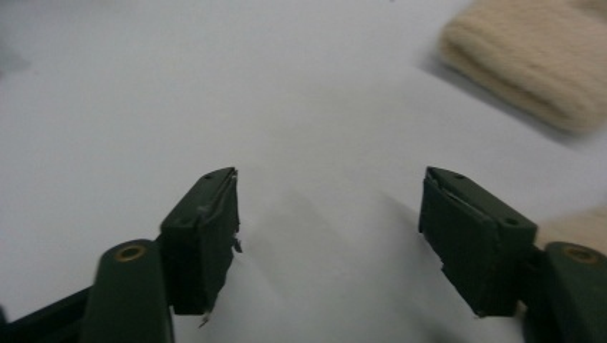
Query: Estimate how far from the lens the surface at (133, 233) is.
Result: Around 119 mm.
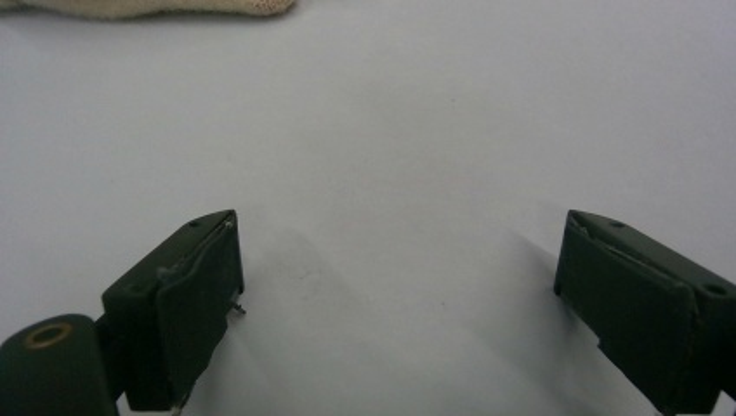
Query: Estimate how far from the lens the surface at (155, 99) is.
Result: Around 134 mm.
